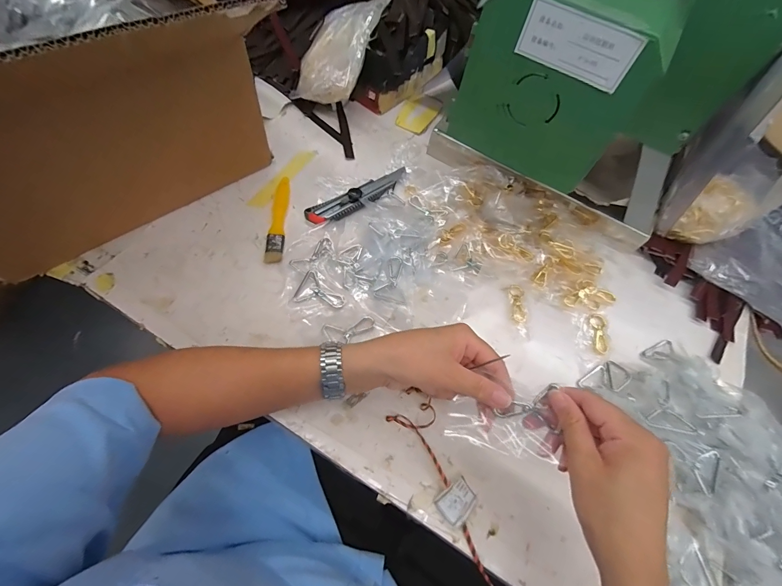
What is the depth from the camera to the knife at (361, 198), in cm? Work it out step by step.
Edges: (305, 218), (405, 172)
Real size across the view ≈ 16.8 cm
Apparent size = √((405 - 305)² + (218 - 172)²) = 110 px
Focal length ≈ 350 px
Depth = focal length · real size / apparent size = 350 · 16.8 / 110 = 53.5 cm
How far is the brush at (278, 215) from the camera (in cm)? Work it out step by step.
Edges: (284, 176), (272, 263)
Real size across the view ≈ 12.5 cm
Apparent size = √((284 - 272)² + (263 - 176)²) = 88 px
Depth = focal length · real size / apparent size = 350 · 12.5 / 88 = 49.7 cm
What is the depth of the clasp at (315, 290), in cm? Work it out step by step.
Edges: (299, 284), (341, 307)
Real size across the view ≈ 6.2 cm
Apparent size = √((341 - 299)² + (307 - 284)²) = 48 px
Depth = focal length · real size / apparent size = 350 · 6.2 / 48 = 45.2 cm
